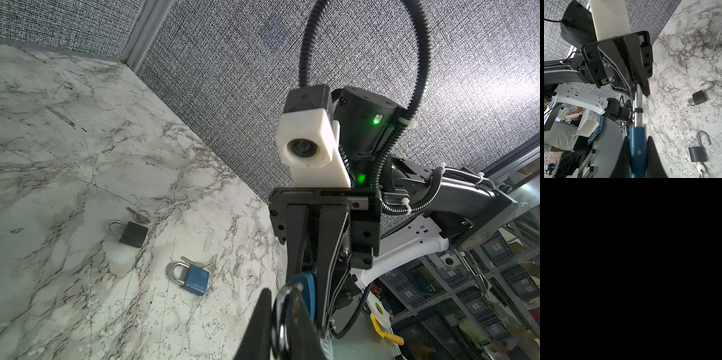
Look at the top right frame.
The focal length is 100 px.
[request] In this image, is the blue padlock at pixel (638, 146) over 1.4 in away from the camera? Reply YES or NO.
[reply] YES
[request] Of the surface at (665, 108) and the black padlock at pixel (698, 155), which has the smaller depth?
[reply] the black padlock at pixel (698, 155)
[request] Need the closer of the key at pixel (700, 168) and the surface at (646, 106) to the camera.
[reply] the key at pixel (700, 168)
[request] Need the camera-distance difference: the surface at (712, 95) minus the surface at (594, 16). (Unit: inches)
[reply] 5.0 in
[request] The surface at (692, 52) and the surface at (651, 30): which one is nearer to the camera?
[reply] the surface at (692, 52)
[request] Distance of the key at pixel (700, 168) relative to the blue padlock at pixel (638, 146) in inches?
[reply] 9.7 in
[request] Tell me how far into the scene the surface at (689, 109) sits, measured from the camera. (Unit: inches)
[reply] 11.2 in
